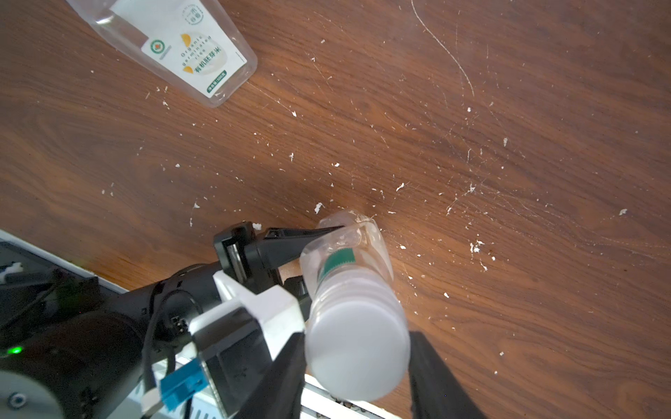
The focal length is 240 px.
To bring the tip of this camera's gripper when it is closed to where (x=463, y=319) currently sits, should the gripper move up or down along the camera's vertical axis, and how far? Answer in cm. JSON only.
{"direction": "down", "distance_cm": 7.9}

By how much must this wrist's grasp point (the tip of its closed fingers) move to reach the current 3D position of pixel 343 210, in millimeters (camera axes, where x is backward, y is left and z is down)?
(-203, 5, -51)

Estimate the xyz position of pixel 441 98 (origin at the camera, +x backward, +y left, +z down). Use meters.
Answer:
(-0.299, -0.120, -0.134)

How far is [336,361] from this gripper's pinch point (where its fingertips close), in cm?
1.1

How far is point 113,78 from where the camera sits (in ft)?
0.975

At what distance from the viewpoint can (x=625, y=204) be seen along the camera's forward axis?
297 millimetres

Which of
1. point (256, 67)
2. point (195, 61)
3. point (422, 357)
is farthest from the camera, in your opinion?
point (256, 67)

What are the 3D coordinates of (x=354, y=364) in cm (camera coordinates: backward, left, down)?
(-8.6, -0.3, 5.2)

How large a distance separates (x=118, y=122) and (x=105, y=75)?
0.187 feet

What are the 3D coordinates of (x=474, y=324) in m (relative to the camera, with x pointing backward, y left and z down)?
(-0.301, -0.163, 0.136)

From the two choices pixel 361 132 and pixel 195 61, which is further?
pixel 361 132

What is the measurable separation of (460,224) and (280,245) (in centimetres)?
22.6

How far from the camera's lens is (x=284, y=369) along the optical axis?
2.76 inches

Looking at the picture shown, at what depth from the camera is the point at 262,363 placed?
0.447 feet

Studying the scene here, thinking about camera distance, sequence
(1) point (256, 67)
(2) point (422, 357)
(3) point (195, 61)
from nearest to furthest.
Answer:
(2) point (422, 357)
(3) point (195, 61)
(1) point (256, 67)

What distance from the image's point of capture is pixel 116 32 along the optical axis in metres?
0.171

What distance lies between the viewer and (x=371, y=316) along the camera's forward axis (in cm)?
8.4

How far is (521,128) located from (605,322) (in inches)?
10.08

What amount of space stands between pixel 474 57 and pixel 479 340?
1.110 ft

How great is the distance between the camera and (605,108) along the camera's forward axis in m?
0.298

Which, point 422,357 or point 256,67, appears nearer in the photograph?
point 422,357

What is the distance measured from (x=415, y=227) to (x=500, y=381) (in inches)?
8.51

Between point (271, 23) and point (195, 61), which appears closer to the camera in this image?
point (195, 61)

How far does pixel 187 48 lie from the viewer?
210 mm

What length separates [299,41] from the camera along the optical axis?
0.296m

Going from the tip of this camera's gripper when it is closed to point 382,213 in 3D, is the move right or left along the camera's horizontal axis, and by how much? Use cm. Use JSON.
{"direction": "right", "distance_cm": 4.4}

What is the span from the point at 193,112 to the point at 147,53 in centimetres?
11.0
